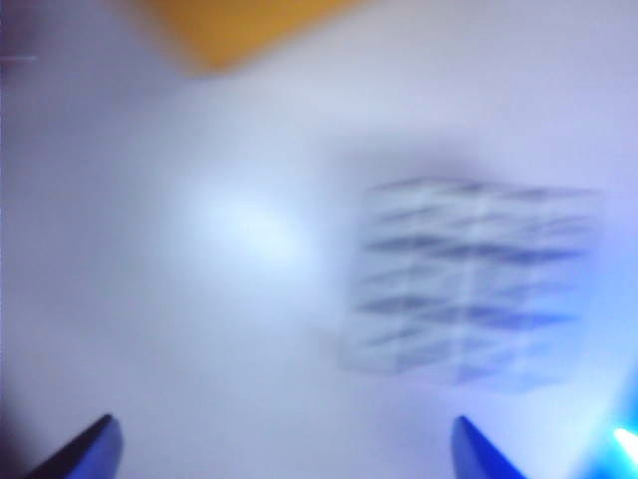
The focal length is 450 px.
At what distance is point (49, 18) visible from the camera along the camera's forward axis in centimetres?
23.0

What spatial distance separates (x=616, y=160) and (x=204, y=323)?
0.632 feet

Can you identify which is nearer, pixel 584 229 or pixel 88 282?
pixel 584 229

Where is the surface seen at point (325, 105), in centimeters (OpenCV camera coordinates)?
(-0.1, -6.2, 20.7)

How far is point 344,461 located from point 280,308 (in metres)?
0.073

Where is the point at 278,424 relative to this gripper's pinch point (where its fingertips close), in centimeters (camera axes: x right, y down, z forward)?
(-1.3, 4.6, 11.2)

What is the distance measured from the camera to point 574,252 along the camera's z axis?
0.620 ft

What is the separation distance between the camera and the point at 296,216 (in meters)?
0.208

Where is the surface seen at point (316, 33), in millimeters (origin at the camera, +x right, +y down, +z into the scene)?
(-5, -95, 208)

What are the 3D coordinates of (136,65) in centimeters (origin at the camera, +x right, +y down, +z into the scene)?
(-9.3, -8.5, 22.2)

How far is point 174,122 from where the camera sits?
0.218m

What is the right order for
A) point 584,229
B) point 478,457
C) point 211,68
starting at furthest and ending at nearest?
1. point 211,68
2. point 584,229
3. point 478,457

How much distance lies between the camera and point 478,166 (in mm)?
196

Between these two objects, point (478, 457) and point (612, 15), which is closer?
point (478, 457)

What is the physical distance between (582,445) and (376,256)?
0.376ft

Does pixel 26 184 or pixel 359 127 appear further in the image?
pixel 26 184

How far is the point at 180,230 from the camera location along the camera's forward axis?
21.6cm

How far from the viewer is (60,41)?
228 mm

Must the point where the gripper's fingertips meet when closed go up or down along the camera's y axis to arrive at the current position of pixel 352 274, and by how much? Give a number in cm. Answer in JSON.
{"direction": "up", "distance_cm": 2.3}

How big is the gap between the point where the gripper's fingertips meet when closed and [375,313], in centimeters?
11.1

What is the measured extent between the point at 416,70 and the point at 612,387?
0.515 ft

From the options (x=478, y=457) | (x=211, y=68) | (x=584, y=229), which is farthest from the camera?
(x=211, y=68)

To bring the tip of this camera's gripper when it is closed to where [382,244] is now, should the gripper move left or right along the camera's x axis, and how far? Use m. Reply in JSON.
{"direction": "right", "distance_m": 0.034}

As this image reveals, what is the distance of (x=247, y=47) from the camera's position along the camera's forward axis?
20.4cm

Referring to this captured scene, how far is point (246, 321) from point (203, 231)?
0.047 metres

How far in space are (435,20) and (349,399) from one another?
17.2 centimetres

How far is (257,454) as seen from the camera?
0.208 metres
